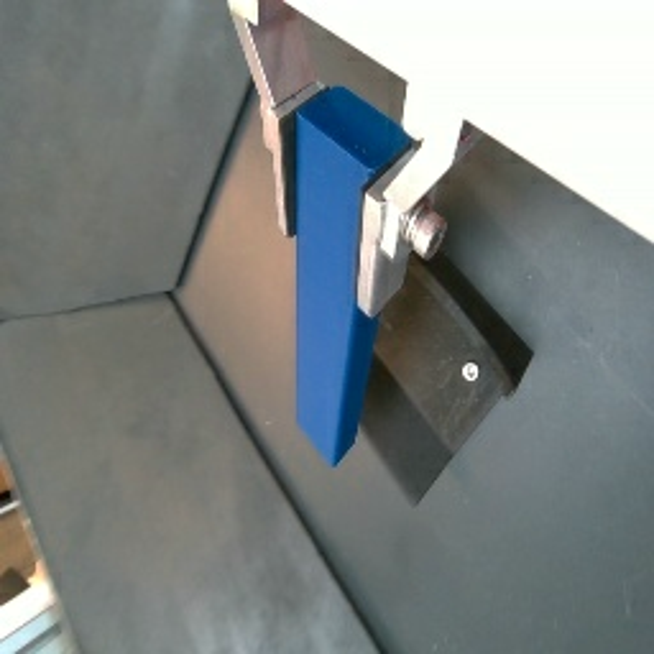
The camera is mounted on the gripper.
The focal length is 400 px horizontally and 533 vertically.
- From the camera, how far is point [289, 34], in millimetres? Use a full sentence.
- In this image, the depth of point [289, 34] is roughly 121 mm.
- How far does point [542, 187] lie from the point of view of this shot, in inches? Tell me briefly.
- Point [542, 187] appears at a camera distance of 9.7 in.
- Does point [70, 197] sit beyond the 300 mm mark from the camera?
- Yes
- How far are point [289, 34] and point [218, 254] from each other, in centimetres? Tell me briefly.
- The distance from point [289, 34] to point [218, 254] is 30.6 cm.
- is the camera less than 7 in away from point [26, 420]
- No
